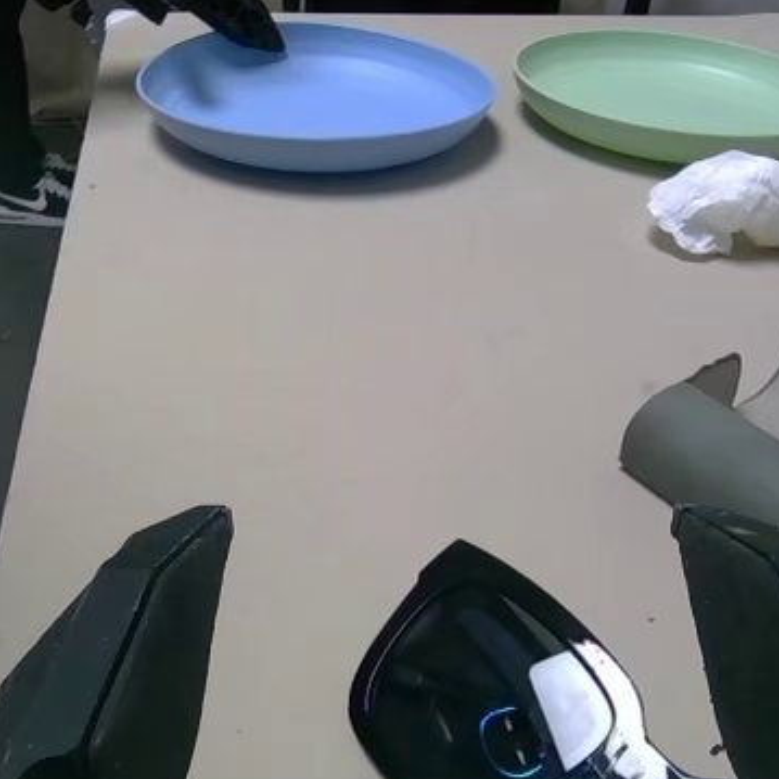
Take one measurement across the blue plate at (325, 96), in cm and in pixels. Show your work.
Physical size ≈ 19.1 cm
Edge pixels: (142, 96), (493, 96)
Apparent size = 493 − 142 = 351 px
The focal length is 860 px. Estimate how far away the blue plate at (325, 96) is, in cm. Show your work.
Depth = focal length × physical size / apparent size = 860 × 19.1 / 351 = 46.8 cm
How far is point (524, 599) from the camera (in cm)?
19.4
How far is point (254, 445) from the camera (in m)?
0.27
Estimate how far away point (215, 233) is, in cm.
36.9
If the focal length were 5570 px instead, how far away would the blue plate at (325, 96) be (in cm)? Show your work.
Depth = focal length × physical size / apparent size = 5570 × 19.1 / 351 = 303.1 cm
